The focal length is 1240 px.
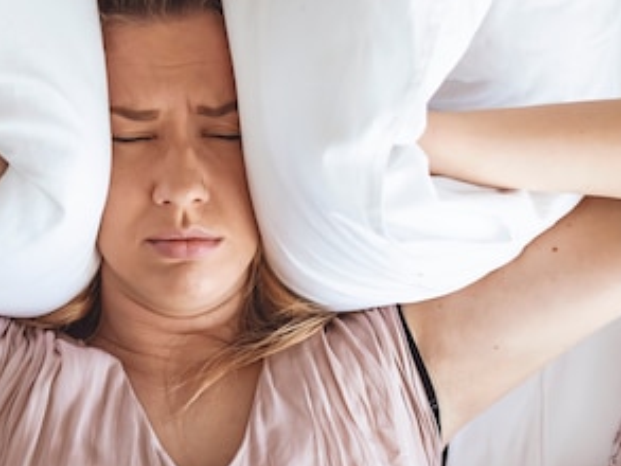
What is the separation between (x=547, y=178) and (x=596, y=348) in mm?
353

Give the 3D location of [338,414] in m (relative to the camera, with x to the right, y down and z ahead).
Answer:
(0.03, 0.18, 1.24)

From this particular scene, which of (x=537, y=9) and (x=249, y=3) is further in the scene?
(x=537, y=9)

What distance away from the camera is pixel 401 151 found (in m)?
1.07

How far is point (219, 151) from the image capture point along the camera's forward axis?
1120mm

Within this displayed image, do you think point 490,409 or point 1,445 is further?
point 490,409

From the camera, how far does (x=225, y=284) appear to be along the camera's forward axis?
114 cm

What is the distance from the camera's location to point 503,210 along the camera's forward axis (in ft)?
3.84

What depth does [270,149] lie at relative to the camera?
1063mm

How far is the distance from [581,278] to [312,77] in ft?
1.31

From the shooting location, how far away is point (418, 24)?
1025 mm

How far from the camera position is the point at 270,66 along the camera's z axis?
1.05 metres

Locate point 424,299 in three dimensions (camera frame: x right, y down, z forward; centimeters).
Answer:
(11, 7, 128)

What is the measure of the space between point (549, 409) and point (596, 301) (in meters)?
0.21

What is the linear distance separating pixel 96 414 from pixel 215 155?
0.29m

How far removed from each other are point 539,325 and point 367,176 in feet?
1.07

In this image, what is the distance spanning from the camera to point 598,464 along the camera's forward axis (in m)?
1.45

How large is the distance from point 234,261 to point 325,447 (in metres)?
0.22

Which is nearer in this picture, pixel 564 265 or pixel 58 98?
pixel 58 98

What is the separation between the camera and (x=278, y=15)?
105cm

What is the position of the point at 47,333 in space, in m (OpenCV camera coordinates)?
(-0.27, 0.10, 1.24)
